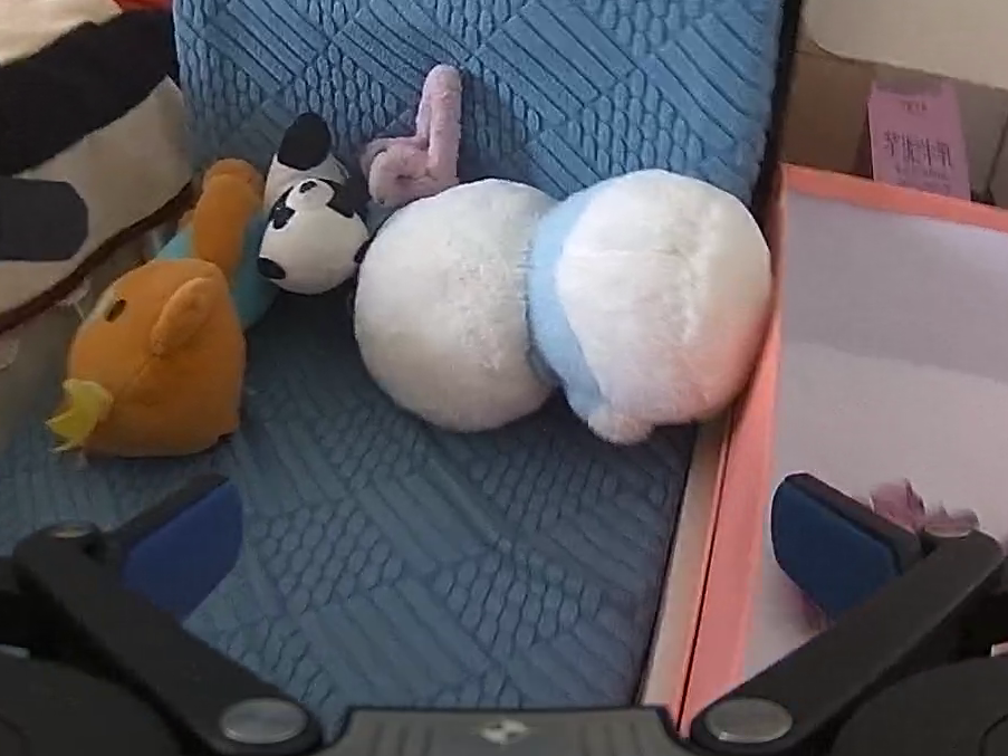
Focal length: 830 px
[INFO] grip width for the panda: 2.1 in.
[INFO] the pink box at (975, 352) depth value: 17.3 in.
